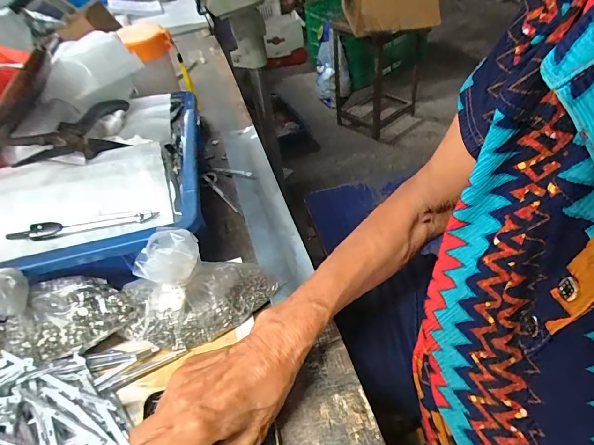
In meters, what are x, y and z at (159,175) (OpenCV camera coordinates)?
(-0.131, -0.046, 0.372)

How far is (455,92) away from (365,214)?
1125 mm

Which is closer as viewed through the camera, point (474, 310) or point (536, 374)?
point (536, 374)

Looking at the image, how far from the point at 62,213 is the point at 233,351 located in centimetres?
21.1

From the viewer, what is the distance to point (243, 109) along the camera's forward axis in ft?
2.110

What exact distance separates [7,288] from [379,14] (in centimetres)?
123.6

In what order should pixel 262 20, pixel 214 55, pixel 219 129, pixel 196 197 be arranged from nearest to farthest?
pixel 196 197
pixel 219 129
pixel 262 20
pixel 214 55

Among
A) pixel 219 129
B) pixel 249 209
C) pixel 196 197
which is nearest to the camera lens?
pixel 196 197

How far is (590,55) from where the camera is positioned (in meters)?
0.134

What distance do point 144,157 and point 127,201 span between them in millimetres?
51

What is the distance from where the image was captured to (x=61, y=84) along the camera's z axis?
16.25 inches

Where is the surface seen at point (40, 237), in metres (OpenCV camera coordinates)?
(-0.222, 0.013, 0.349)

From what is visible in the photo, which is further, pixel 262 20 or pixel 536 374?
pixel 262 20

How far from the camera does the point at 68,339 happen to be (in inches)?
12.87

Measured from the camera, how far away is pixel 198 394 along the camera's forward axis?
23.7cm

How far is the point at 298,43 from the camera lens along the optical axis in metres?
2.414

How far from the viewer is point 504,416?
22.5cm

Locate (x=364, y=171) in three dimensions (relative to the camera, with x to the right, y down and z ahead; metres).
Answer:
(0.297, -0.220, 1.560)

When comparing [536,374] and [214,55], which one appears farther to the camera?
[214,55]

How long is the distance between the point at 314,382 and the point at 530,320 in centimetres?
17.5

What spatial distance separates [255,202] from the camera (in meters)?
0.463

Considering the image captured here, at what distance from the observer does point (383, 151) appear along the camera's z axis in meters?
1.636

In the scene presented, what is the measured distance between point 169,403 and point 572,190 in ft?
0.866
